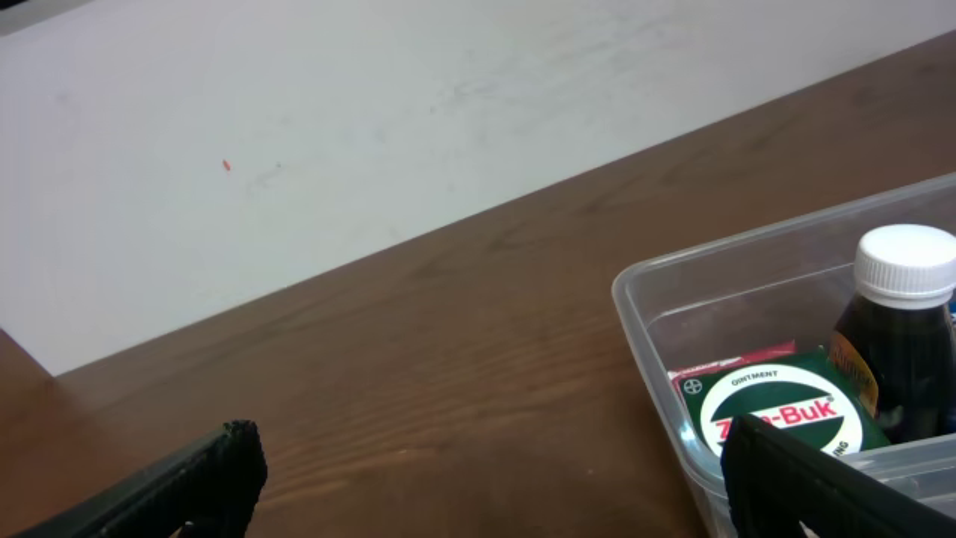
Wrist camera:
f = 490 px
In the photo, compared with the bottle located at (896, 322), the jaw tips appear lower.
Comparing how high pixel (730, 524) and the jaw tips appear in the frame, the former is lower.
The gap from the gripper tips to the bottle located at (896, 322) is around 18 cm.
